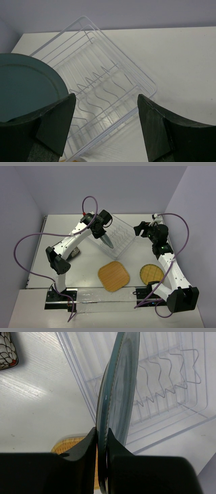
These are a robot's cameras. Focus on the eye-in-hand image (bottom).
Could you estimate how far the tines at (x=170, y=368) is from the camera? 38.0 cm
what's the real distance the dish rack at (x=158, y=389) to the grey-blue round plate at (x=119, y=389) 24.1 cm
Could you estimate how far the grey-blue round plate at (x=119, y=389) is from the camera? 19.5 cm
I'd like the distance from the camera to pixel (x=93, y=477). 10.6 cm
